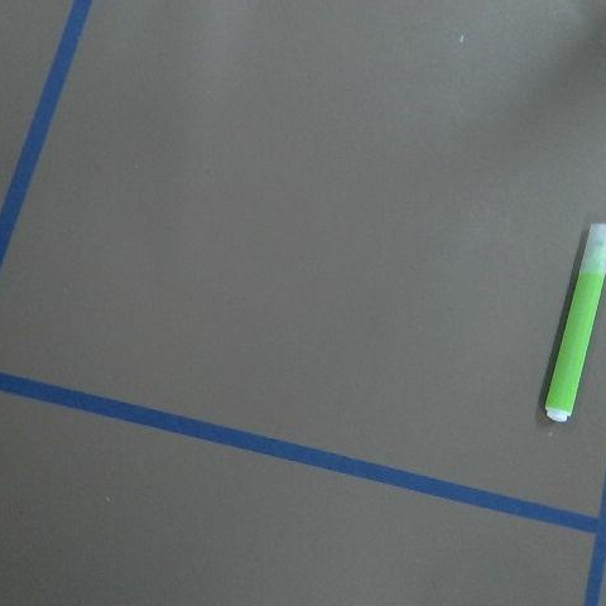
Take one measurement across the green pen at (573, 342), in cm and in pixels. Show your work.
Physical size ~ 13.7 cm
Edges: (555, 421), (603, 223)
Apparent size = sqrt((603 - 555)**2 + (421 - 223)**2) = 204 px
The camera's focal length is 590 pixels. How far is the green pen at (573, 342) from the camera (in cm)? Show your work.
Depth = focal length * physical size / apparent size = 590 * 13.7 / 204 = 39.6 cm
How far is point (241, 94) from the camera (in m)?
0.361
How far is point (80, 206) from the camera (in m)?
0.338
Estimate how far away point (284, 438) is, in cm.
34.4
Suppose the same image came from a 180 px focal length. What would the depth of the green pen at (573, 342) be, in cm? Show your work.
Depth = focal length * physical size / apparent size = 180 * 13.7 / 204 = 12.1 cm
